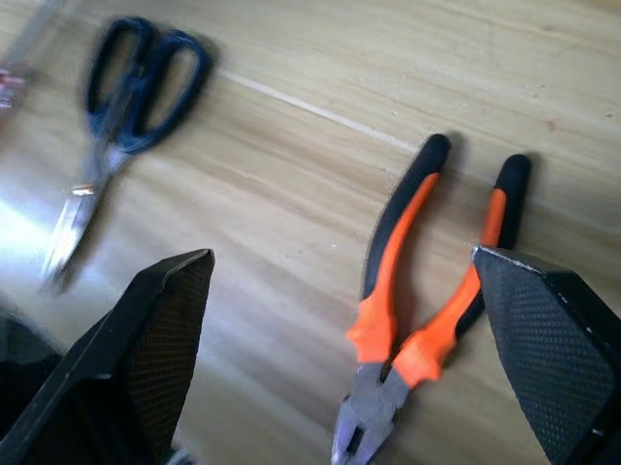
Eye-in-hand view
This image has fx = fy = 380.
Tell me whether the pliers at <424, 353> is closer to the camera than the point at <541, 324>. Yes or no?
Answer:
no
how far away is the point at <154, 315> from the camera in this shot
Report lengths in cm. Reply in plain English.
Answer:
I'd say 6.7 centimeters.
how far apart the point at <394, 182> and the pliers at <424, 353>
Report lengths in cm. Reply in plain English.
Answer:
About 7.7 centimeters apart.
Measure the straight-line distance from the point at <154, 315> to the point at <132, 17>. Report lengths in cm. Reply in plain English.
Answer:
It comes to 23.8 centimeters.
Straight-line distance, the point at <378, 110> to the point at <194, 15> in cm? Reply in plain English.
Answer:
Around 13.0 centimeters.
